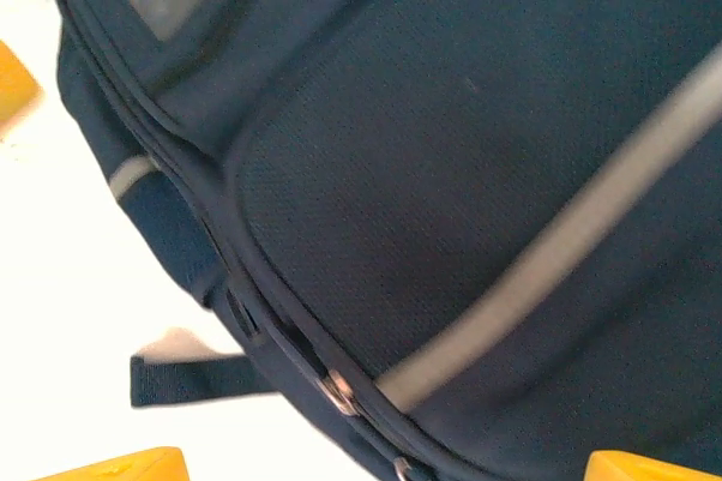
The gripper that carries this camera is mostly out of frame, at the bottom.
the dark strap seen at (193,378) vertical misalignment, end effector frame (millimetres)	down 87
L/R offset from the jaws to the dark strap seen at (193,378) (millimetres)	left 108
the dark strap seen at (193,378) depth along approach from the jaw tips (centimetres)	14.7
